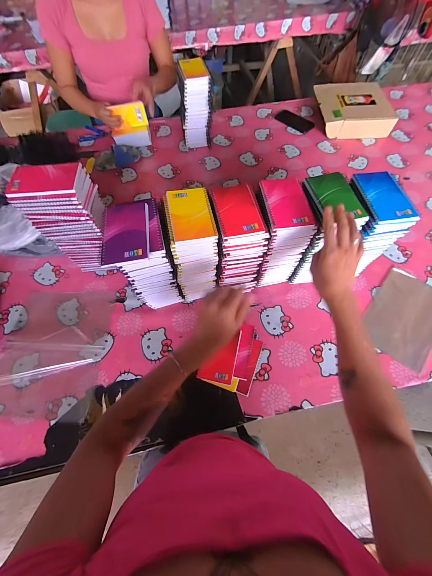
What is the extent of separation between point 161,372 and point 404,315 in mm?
638

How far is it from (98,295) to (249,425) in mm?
1099

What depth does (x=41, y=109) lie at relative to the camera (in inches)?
75.02

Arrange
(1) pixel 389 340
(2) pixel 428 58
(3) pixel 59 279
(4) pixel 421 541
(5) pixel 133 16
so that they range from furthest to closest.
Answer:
1. (2) pixel 428 58
2. (5) pixel 133 16
3. (3) pixel 59 279
4. (1) pixel 389 340
5. (4) pixel 421 541

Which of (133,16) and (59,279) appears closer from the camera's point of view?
(59,279)

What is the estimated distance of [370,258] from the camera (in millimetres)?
618

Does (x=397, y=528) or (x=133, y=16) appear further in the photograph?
(x=133, y=16)

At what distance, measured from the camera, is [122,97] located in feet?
3.31

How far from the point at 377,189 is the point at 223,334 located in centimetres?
43.9

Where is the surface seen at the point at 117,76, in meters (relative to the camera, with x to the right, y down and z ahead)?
(-0.394, -0.841, 0.940)

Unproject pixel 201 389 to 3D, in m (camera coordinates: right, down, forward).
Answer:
(-0.033, 0.239, 0.561)

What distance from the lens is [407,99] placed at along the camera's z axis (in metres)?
1.11

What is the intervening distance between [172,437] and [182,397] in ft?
0.27

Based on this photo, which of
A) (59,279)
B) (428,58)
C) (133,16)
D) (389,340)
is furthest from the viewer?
(428,58)

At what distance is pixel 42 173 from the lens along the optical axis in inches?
18.98

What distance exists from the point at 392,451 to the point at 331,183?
1.553ft

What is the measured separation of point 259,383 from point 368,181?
19.98 inches

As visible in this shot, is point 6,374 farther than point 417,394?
No

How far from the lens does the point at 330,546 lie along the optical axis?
8.04 inches

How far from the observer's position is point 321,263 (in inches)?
16.18

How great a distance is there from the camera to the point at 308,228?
0.47 meters

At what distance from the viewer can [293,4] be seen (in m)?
1.87

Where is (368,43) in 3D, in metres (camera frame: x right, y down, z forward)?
(0.995, -1.600, 1.547)
